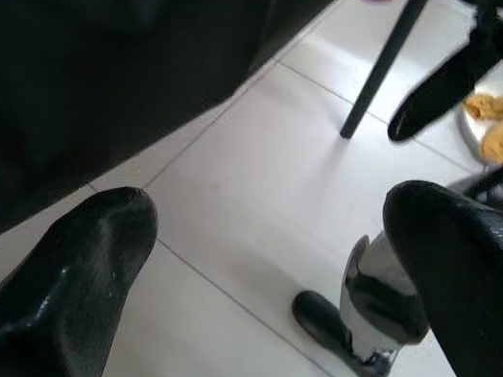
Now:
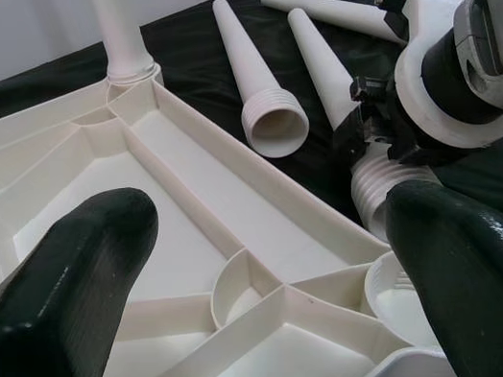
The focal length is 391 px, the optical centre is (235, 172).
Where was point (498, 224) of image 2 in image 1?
on the gripper
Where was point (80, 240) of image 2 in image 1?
on the gripper
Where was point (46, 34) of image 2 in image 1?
out of view
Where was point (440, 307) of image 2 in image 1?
on the gripper
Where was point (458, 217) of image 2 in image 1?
on the gripper
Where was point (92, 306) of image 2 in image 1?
on the gripper
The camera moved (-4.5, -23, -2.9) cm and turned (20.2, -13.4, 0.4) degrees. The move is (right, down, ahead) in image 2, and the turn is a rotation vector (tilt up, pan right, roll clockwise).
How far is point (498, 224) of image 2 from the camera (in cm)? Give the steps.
In image 1: it moves with the camera, so can't triangulate
Estimated depth ~ 6.8 cm
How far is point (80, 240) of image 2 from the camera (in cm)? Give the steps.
In image 1: it moves with the camera, so can't triangulate
Estimated depth ~ 6.8 cm
